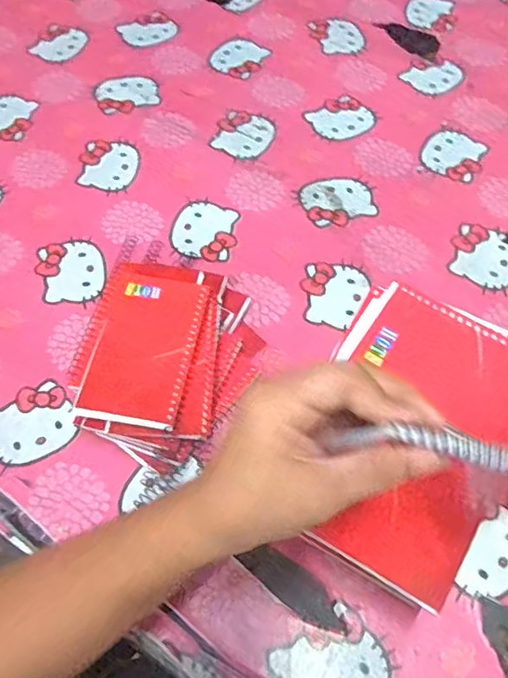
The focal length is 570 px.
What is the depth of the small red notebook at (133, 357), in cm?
47.6
